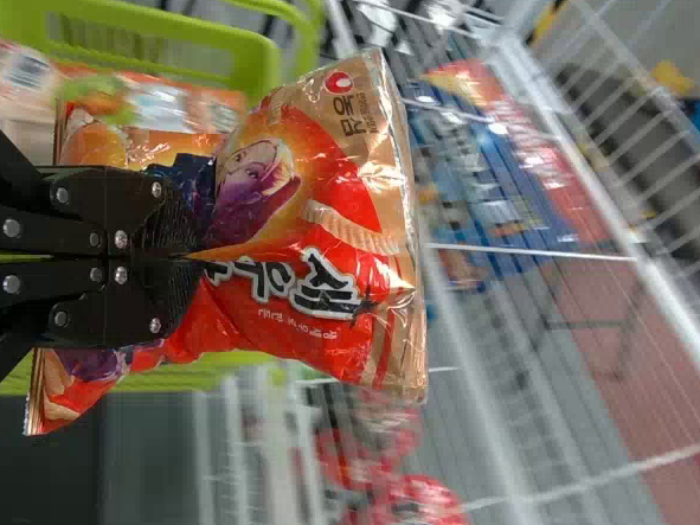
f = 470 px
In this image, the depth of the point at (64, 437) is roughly 65.8 cm.
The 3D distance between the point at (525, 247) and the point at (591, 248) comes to 6.8 cm.
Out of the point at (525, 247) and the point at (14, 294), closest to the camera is the point at (14, 294).
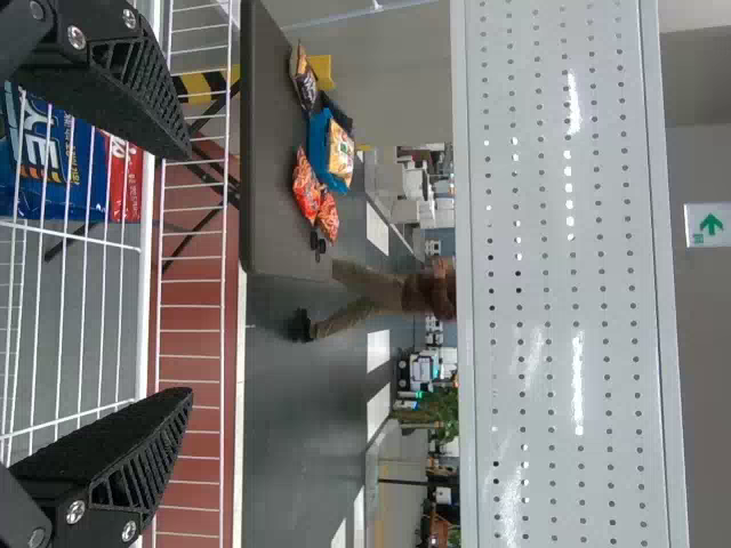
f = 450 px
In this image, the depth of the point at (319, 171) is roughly 158.4 cm.
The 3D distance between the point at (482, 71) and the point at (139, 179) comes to 39.0 cm.
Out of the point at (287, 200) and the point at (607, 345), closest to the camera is the point at (607, 345).
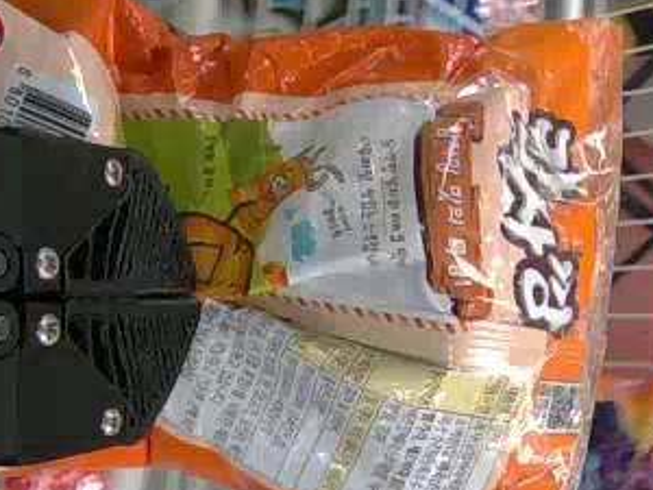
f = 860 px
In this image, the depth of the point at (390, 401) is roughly 19.1 cm.
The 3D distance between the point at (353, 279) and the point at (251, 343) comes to 2.8 cm.
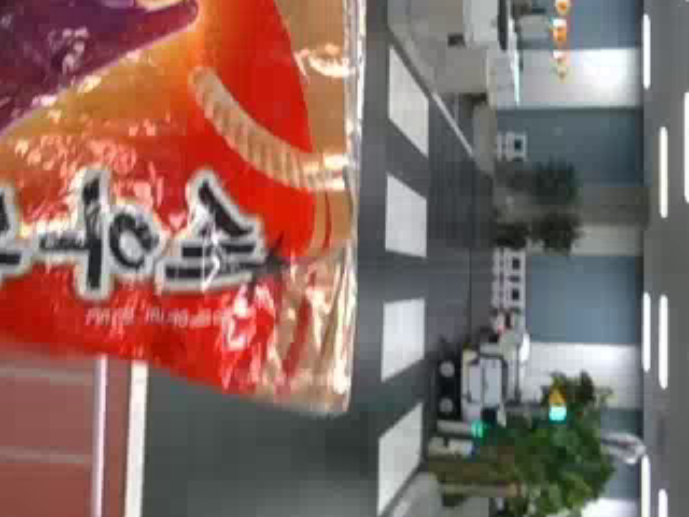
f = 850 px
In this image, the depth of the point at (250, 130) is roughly 21.0 cm.
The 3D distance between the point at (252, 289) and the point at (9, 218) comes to 6.1 cm.
